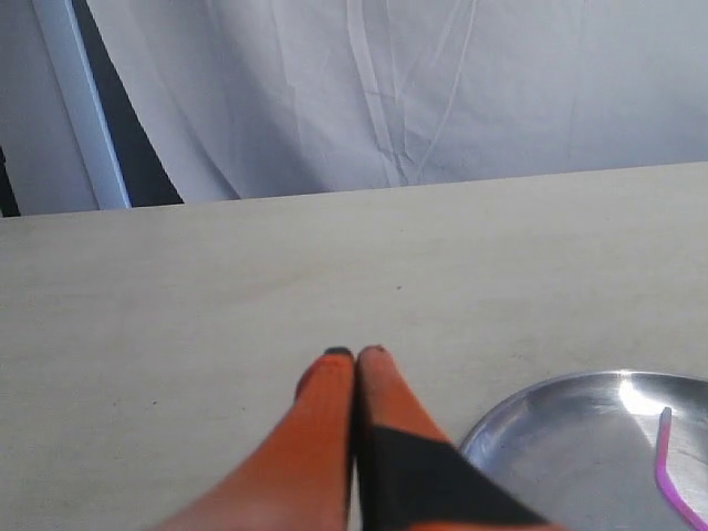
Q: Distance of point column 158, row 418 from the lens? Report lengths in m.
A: 0.355m.
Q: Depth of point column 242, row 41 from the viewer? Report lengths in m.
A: 0.713m.
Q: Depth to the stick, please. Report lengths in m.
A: 0.309m.
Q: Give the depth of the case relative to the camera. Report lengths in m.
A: Case not visible.
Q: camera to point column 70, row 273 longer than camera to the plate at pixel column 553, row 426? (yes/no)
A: Yes.
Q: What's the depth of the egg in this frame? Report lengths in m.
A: Not in this picture.
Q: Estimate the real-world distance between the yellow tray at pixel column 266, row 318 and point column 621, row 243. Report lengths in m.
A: Not in view.
